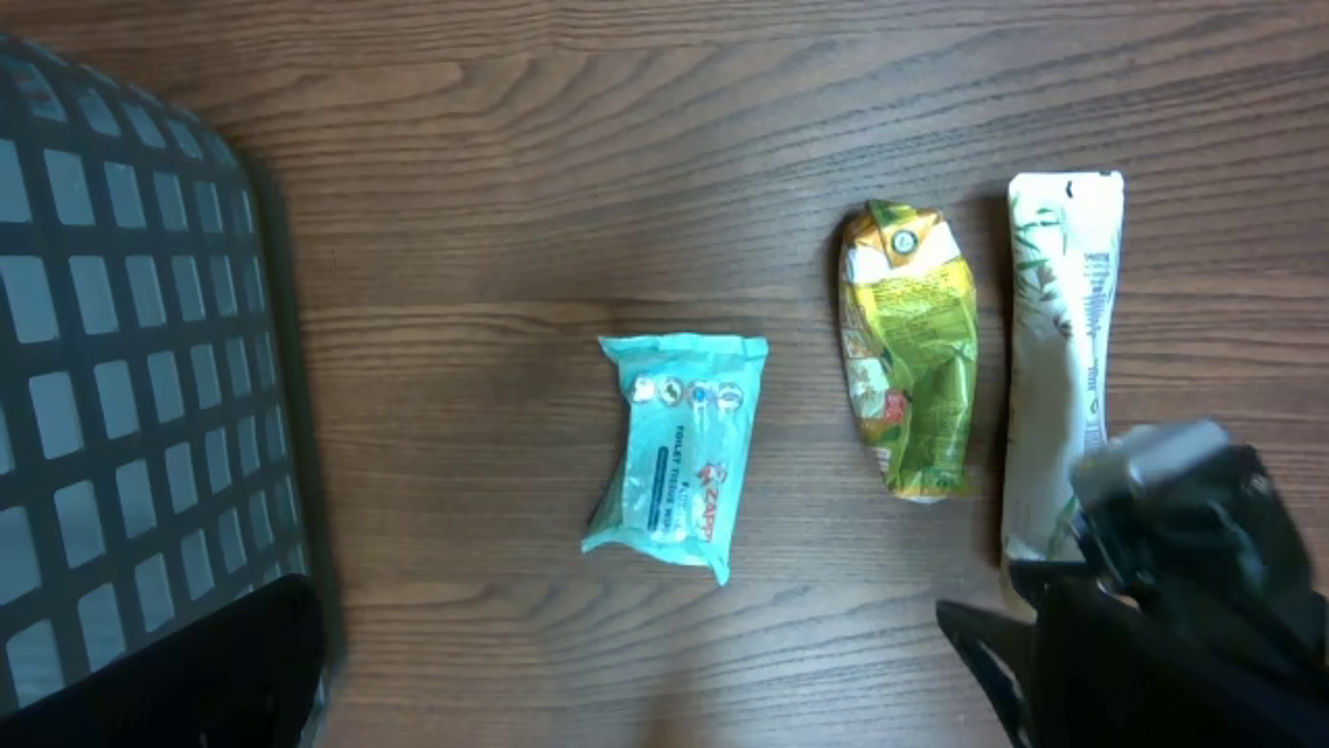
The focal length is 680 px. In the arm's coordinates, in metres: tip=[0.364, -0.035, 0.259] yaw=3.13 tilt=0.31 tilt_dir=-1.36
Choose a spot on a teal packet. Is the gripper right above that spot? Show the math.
Teal packet: pixel (690, 375)
Going straight down, the gripper lands at: (699, 367)
Error right in the image ≈ -0.005 m
Error up in the image ≈ -0.003 m
Image right, in the arm's axes = (cos(yaw), sin(yaw)) = (cos(3.13), sin(3.13)) = (-1.000, 0.012)
Image up, in the arm's axes = (-sin(yaw), cos(yaw)) = (-0.012, -1.000)
Move = error right × image right + error up × image up = -0.005 × (-1.000, 0.012) + (-0.003) × (-0.012, -1.000) = (0.005, 0.003) m
Goal = tip + move = (0.364, -0.035) + (0.005, 0.003) = (0.369, -0.032) m
Length of the move = √(0.005² + 0.003²) = 0.006 m
Lined up (within 0.02 m)? 0.006 < 0.02, so yes
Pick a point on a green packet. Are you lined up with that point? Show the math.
Green packet: pixel (906, 281)
Going straight down, the gripper lands at: (699, 367)
Error right in the image ≈ 0.089 m
Error up in the image ≈ 0.045 m
Image right, in the arm's axes = (cos(yaw), sin(yaw)) = (cos(3.13), sin(3.13)) = (-1.000, 0.012)
Image up, in the arm's axes = (-sin(yaw), cos(yaw)) = (-0.012, -1.000)
Move = error right × image right + error up × image up = 0.089 × (-1.000, 0.012) + 0.045 × (-0.012, -1.000) = (-0.090, -0.044) m
Goal = tip + move = (0.364, -0.035) + (-0.090, -0.044) = (0.274, -0.079) m
Length of the move = √((-0.090)² + (-0.044)²) = 0.100 m
Lined up (within 0.02 m)? 0.100 ≥ 0.02, so no
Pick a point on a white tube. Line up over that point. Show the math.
White tube: pixel (1068, 206)
Going straight down, the gripper lands at: (699, 367)
Error right in the image ≈ 0.160 m
Error up in the image ≈ 0.079 m
Image right, in the arm's axes = (cos(yaw), sin(yaw)) = (cos(3.13), sin(3.13)) = (-1.000, 0.012)
Image up, in the arm's axes = (-sin(yaw), cos(yaw)) = (-0.012, -1.000)
Move = error right × image right + error up × image up = 0.160 × (-1.000, 0.012) + 0.079 × (-0.012, -1.000) = (-0.161, -0.077) m
Goal = tip + move = (0.364, -0.035) + (-0.161, -0.077) = (0.203, -0.112) m
Length of the move = √((-0.161)² + (-0.077)²) = 0.178 m
Lined up before moving (within 0.02 m)? 0.178 ≥ 0.02, so no
